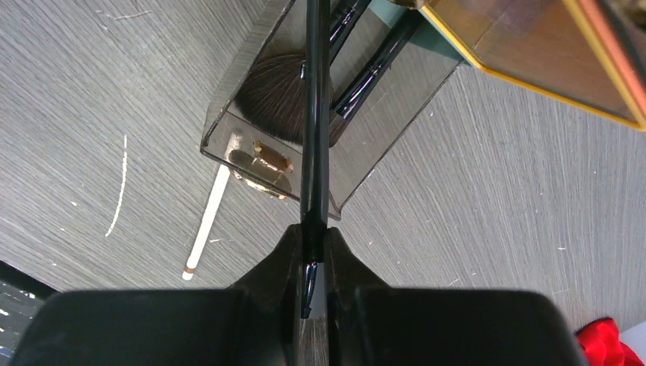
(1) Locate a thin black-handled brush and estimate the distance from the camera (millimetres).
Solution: (314, 114), 124 millimetres
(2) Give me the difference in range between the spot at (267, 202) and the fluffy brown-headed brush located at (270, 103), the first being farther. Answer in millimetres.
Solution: 62 millimetres.
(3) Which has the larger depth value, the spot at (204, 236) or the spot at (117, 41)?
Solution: The spot at (204, 236).
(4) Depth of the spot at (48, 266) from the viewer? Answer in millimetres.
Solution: 231 millimetres.
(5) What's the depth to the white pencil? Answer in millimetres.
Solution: 240 millimetres.
